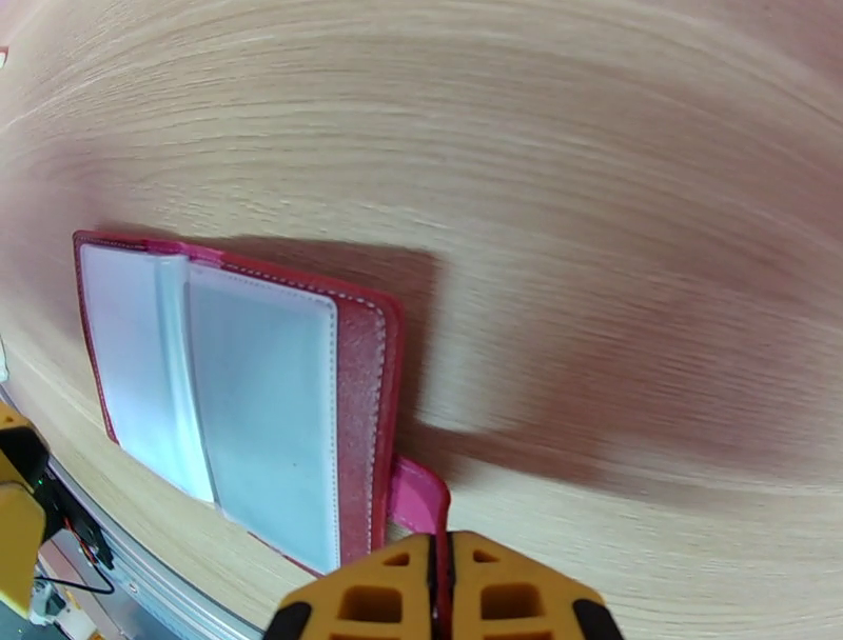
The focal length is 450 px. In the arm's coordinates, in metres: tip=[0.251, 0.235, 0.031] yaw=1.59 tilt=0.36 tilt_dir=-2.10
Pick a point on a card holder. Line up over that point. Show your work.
Card holder: pixel (247, 374)
Where the gripper would land: (475, 487)
Error right in the image ~ -0.060 m
Error up in the image ~ 0.030 m
Image right, in the arm's axes = (cos(yaw), sin(yaw)) = (cos(1.59), sin(1.59)) = (-0.019, 1.000)
Image up, in the arm's axes = (-sin(yaw), cos(yaw)) = (-1.000, -0.019)
Move = error right * image right + error up * image up = -0.060 * (-0.019, 1.000) + 0.030 * (-1.000, -0.019) = (-0.029, -0.061) m
Target = tip + move = (0.251, 0.235) + (-0.029, -0.061) = (0.222, 0.174) m
Length of the move = sqrt((-0.029)**2 + (-0.061)**2) = 0.068 m
Lined up before the move (within 0.02 m)? 0.068 >= 0.02, so no
